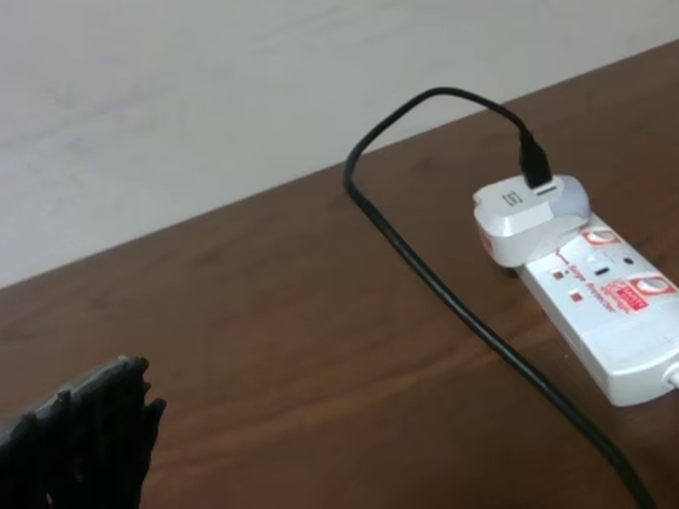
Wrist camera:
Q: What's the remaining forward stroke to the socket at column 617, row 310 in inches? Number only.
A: 6.8
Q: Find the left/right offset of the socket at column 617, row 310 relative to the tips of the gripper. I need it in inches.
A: right by 4.2
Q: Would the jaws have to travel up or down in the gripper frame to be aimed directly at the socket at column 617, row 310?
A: down
